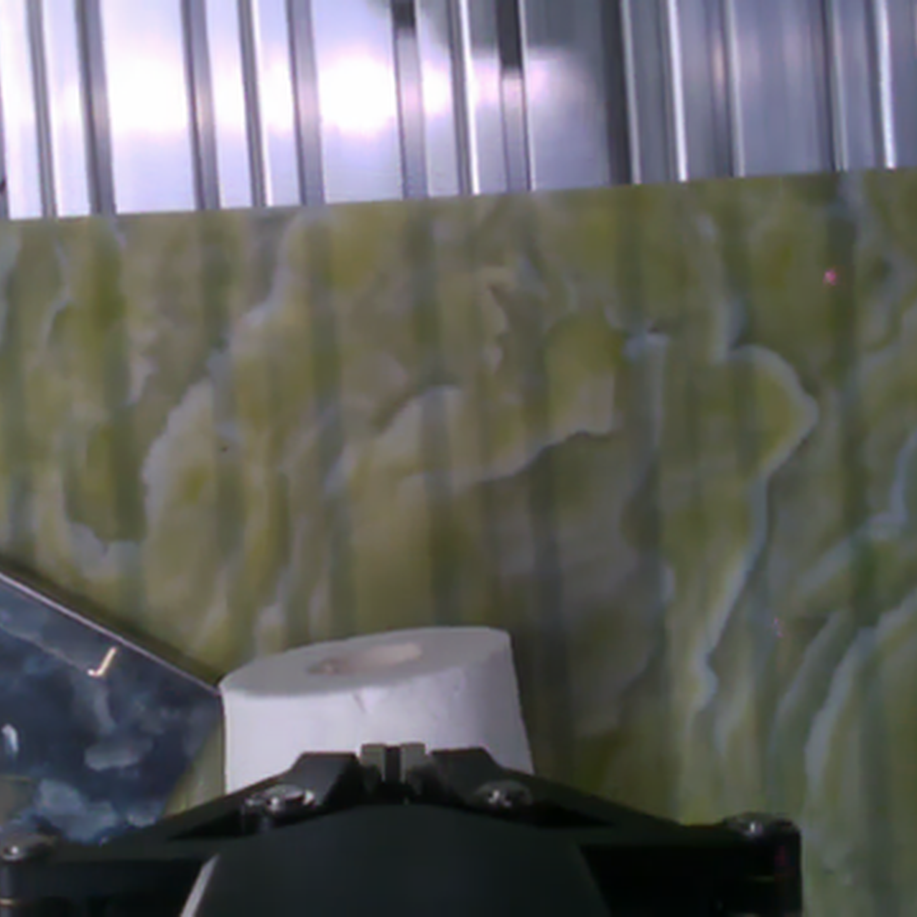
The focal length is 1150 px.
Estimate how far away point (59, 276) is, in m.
0.435
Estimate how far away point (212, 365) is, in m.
0.436
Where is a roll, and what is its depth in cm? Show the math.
Location: (403, 686)
Edges: (226, 717), (518, 697)
Span in the image = sqrt((518 - 226)**2 + (717 - 697)**2) = 293 px
True span ~ 9.2 cm
Depth = focal length * true span / span in the image = 1150 * 9.2 / 293 = 36.1 cm
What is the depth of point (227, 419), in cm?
43.6
